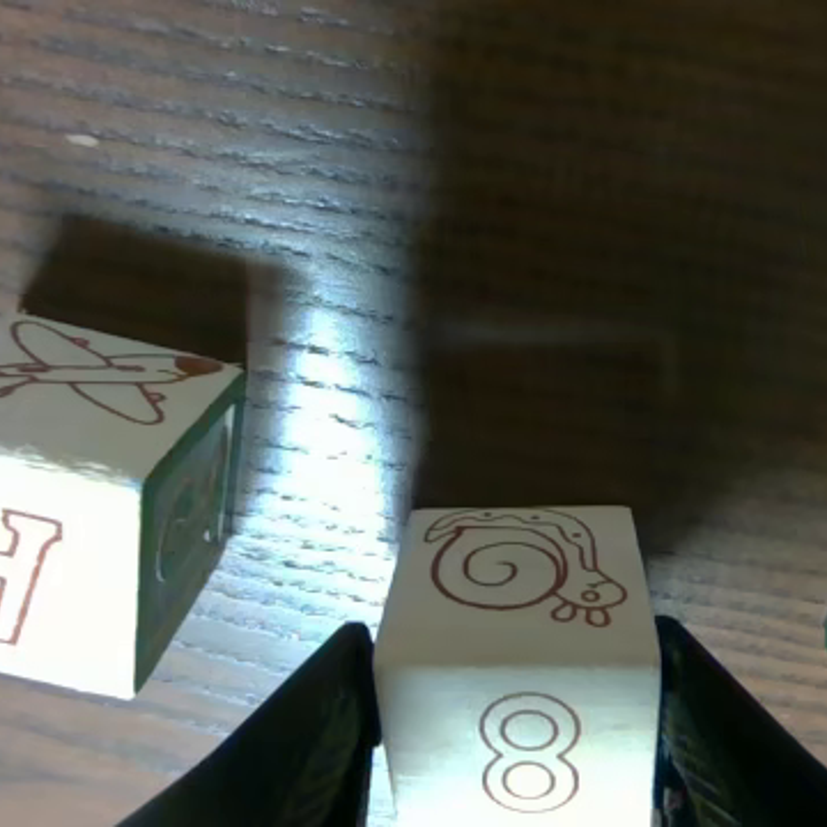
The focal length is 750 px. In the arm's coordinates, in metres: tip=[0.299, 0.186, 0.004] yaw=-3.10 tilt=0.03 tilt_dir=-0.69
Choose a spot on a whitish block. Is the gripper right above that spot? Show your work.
Whitish block: pixel (515, 646)
Spot straight below the gripper: (494, 684)
Offset right in the image ≈ 0.003 m
Offset up in the image ≈ 0.017 m
Image right, in the arm's axes = (cos(yaw), sin(yaw)) = (cos(-3.10), sin(-3.10)) = (-0.999, -0.042)
Image up, in the arm's axes = (-sin(yaw), cos(yaw)) = (0.042, -0.999)
Move = offset right × image right + offset up × image up = 0.003 × (-0.999, -0.042) + 0.017 × (0.042, -0.999) = (-0.002, -0.017) m
New position = tip + move = (0.299, 0.186) + (-0.002, -0.017) = (0.297, 0.169) m
Length of the move = √((-0.002)² + (-0.017)²) = 0.017 m
Lined up (within 0.02 m)? 0.017 < 0.02, so yes
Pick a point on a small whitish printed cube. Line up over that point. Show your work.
Small whitish printed cube: pixel (31, 458)
Spot straight below the gripper: (494, 684)
Offset right in the image ≈ -0.042 m
Offset up in the image ≈ 0.038 m
Image right, in the arm's axes = (cos(yaw), sin(yaw)) = (cos(-3.10), sin(-3.10)) = (-0.999, -0.042)
Image up, in the arm's axes = (-sin(yaw), cos(yaw)) = (0.042, -0.999)
Move = offset right × image right + offset up × image up = -0.042 × (-0.999, -0.042) + 0.038 × (0.042, -0.999) = (0.044, -0.036) m
New position = tip + move = (0.299, 0.186) + (0.044, -0.036) = (0.343, 0.150) m
Length of the move = √(0.044² + (-0.036)²) = 0.057 m
Already lined up (within 0.02 m)? 0.057 ≥ 0.02, so no
